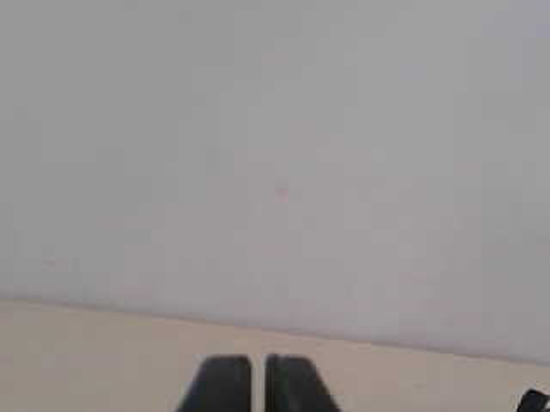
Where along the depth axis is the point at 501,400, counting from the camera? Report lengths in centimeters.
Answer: 69.7
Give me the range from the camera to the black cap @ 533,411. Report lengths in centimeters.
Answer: 61.3
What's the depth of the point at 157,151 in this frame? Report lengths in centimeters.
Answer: 66.0
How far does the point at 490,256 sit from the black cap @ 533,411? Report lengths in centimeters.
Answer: 16.1
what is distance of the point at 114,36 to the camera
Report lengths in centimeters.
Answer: 62.3
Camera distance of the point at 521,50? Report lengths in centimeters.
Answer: 67.0
